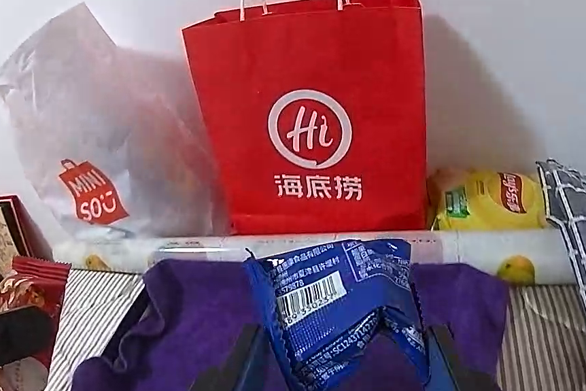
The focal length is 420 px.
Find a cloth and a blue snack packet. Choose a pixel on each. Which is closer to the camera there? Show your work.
Cloth: at (193, 313), depth ≈ 41.5 cm
Blue snack packet: at (325, 300), depth ≈ 11.5 cm
Compare the depths: 11.5 < 41.5
Closer: blue snack packet
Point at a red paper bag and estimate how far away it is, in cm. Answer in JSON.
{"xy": [310, 92], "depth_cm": 37.5}
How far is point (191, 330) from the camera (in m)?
0.395
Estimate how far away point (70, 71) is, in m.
0.345
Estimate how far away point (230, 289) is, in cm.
43.0
